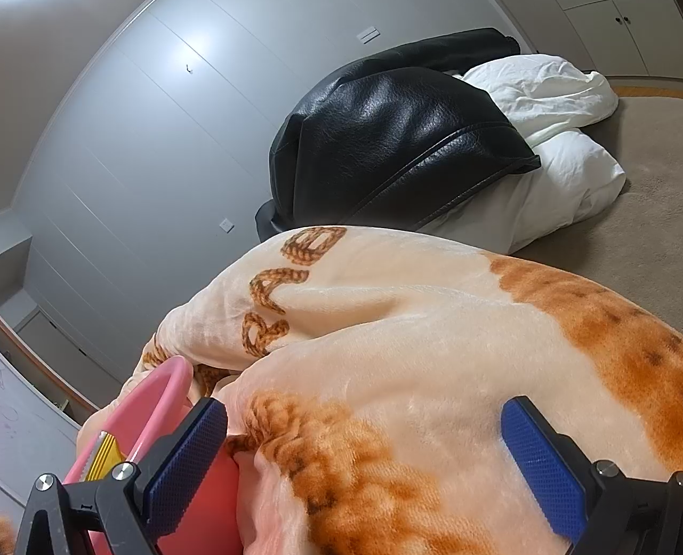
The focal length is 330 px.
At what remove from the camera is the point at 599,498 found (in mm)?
48

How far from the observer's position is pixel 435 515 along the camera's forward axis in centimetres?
9.5

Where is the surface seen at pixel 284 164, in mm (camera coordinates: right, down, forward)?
(-117, -233, 651)

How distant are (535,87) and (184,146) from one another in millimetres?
3064

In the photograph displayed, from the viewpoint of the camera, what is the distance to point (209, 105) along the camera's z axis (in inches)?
103.47

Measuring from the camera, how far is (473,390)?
12.5 cm

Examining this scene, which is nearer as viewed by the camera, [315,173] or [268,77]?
[315,173]

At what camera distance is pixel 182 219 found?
2.957m

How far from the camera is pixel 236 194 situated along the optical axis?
296.8 cm

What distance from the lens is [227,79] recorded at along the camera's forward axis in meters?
2.567

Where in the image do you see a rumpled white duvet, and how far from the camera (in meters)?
[555, 98], 0.406 meters

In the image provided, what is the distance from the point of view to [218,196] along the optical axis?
2.946 metres

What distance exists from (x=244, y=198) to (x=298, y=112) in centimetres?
260.8

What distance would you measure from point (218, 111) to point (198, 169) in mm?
586

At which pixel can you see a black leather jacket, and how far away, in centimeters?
[390, 141], 41.9 centimeters

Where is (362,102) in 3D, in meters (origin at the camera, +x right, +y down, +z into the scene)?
(0.027, -0.259, 0.439)

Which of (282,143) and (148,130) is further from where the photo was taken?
(148,130)

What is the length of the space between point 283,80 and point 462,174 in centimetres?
293.2
